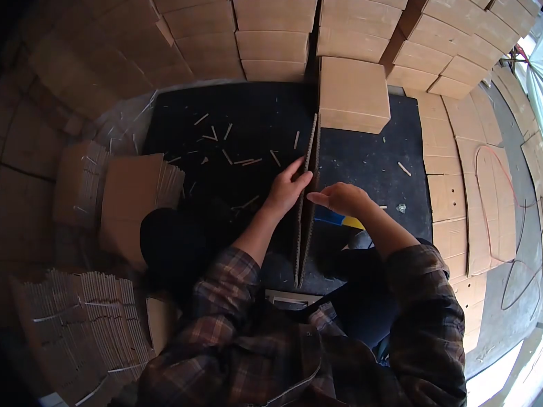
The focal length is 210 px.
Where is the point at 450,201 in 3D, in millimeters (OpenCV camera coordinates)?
(741, -1, 660)

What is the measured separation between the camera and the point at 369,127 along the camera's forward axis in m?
0.677

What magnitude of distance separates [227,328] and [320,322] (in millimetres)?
175

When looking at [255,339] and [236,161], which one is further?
[236,161]

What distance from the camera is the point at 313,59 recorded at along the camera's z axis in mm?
700

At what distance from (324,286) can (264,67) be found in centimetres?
86.3

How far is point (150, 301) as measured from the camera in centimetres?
49.3

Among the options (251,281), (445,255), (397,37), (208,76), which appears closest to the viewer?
(251,281)

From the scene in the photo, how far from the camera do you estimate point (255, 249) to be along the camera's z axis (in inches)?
14.78

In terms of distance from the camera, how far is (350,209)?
34.8cm

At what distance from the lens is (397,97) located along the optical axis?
2.434ft

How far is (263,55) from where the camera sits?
0.651 meters

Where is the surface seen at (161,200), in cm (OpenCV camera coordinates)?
(-37.9, -0.6, 66.6)

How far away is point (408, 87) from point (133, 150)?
4.375 feet

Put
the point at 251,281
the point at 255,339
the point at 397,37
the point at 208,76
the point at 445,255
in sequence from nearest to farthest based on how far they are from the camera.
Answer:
1. the point at 255,339
2. the point at 251,281
3. the point at 397,37
4. the point at 445,255
5. the point at 208,76

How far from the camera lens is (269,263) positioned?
2.385ft

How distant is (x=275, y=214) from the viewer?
0.401 metres

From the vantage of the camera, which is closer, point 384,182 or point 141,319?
point 141,319

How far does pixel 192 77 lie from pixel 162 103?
182mm

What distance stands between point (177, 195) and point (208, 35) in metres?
0.606

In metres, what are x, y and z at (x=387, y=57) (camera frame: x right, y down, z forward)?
(0.432, -0.566, 0.584)

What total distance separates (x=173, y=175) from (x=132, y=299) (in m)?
0.454

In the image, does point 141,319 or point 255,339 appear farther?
point 141,319
